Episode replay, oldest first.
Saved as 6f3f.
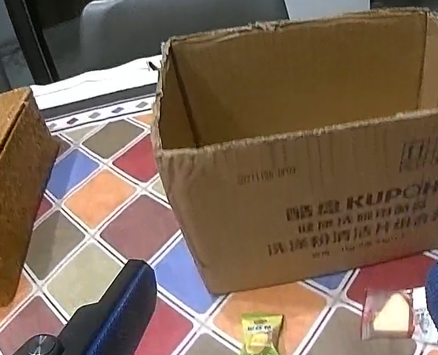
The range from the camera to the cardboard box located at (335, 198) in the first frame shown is 23cm.
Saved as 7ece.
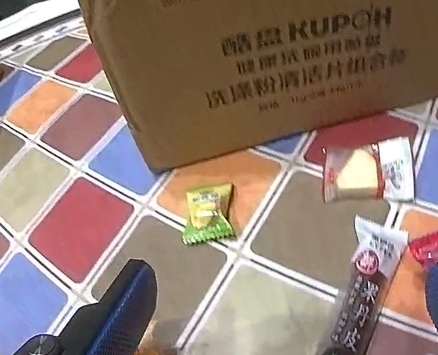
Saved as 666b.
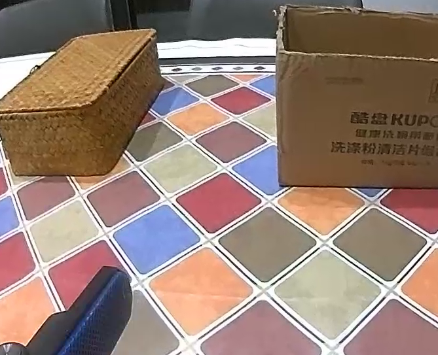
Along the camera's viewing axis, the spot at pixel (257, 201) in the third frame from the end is 23cm out.
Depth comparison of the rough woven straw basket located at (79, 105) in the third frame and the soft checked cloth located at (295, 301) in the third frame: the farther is the rough woven straw basket.
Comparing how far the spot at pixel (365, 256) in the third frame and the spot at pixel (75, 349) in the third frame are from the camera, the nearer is the spot at pixel (75, 349) in the third frame.
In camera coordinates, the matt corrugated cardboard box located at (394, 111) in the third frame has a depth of 33cm.
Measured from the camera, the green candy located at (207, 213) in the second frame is 24cm away.
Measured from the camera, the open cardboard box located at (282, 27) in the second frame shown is 21cm away.
